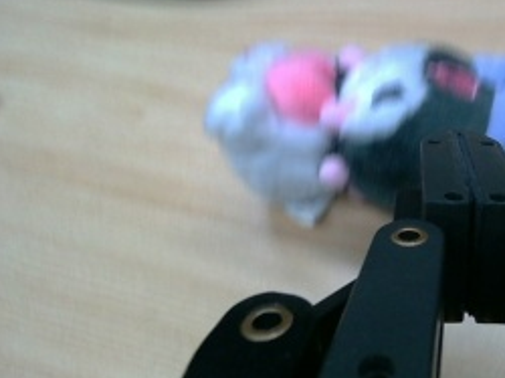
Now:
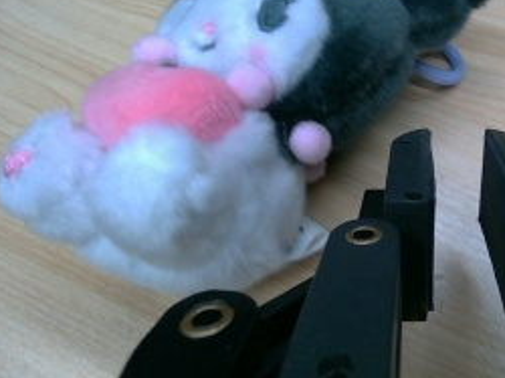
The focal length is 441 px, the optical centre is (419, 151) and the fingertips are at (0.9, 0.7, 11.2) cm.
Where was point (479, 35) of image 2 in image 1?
[423, 22]
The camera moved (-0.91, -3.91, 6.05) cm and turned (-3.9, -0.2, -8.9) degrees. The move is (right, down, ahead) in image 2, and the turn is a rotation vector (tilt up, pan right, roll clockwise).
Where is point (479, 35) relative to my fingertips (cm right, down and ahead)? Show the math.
Same point in image 1: (423, 22)
Lens distortion: small
With the camera's turn undone = (423, 22) rotated by (3.9, 0.2, 8.9) degrees = (447, -9)
Shift in y = -9 - 35 = -44 px
Pixels from centre = -9 - 151 = -160 px
Depth = (focal length * move down - pixels from centre * move ahead) / shift = (441 * (-3.91) - (-160) * 6.05) / (-44) = (-1724.31 - (-968)) / (-44) = -756.31 / (-44) = 17.2 cm
Right of the camera = (x - centre x) * depth / focal length = (479 - 419) * 17.2 / 441 = 2.3 cm
Down from the camera = (y - centre y) * depth / focal length = (35 - 151) * 17.2 / 441 = -4.5 cm
From the fingertips = (right, down, depth) - fingertips = (2.3, -4.5, 17.2) - (0.9, 0.7, 11.2) = (1.4, -5.2, 6.0) cm
Between the fingers? no
